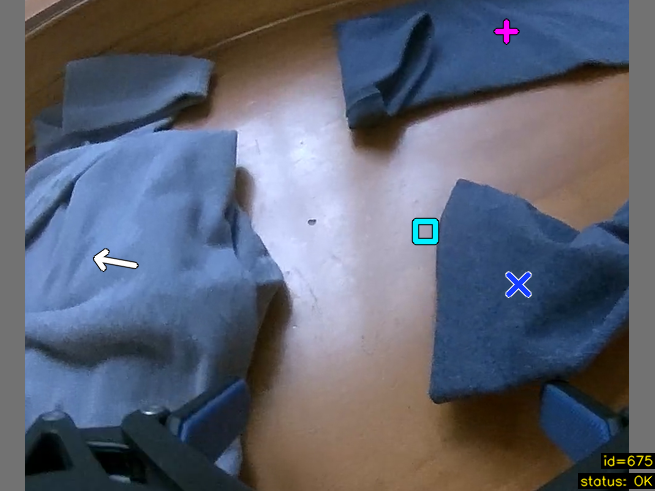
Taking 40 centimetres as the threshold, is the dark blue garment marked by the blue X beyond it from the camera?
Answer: No
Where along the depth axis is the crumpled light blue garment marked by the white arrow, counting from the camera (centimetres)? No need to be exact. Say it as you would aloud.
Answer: Nineteen centimetres
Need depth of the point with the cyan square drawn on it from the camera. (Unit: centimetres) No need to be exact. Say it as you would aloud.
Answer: Twenty-two centimetres
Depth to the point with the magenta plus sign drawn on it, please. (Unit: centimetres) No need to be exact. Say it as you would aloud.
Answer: Thirty centimetres
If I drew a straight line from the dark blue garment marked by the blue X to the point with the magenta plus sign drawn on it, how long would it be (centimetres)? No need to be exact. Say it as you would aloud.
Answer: Twenty-four centimetres
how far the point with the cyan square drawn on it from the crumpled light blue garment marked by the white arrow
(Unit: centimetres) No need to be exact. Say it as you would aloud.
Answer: Sixteen centimetres
